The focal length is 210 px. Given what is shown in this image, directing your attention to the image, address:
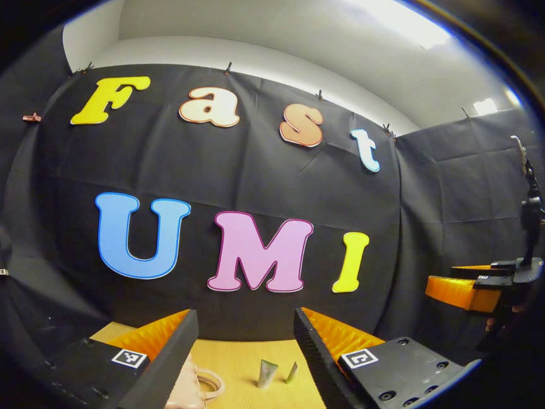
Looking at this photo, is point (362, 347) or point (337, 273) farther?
point (337, 273)

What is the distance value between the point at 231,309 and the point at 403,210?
1078 millimetres

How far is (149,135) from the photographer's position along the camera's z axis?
61.8 centimetres

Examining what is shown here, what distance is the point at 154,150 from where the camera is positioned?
2.026ft

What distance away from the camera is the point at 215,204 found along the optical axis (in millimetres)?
668

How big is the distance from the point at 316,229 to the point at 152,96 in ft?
3.11

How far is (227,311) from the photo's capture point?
0.63m

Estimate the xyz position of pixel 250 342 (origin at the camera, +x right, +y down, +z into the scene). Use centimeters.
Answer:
(-6.9, 63.3, 64.5)

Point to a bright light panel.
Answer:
[393,17]

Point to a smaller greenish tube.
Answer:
(292,372)

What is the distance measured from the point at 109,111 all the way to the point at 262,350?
4.252 feet

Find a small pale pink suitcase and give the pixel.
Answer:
(187, 391)

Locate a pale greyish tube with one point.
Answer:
(267, 373)

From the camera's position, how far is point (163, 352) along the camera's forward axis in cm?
6.4

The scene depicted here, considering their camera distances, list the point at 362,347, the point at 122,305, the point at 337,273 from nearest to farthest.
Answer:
the point at 362,347
the point at 122,305
the point at 337,273

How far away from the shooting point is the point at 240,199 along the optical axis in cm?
69.2

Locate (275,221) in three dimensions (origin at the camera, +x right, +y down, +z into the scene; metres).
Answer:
(0.013, 0.069, 0.720)

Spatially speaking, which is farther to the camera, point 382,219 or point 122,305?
point 382,219

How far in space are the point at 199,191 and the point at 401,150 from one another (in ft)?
4.26

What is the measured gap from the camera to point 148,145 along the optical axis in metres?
0.61

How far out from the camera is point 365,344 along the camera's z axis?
0.247ft
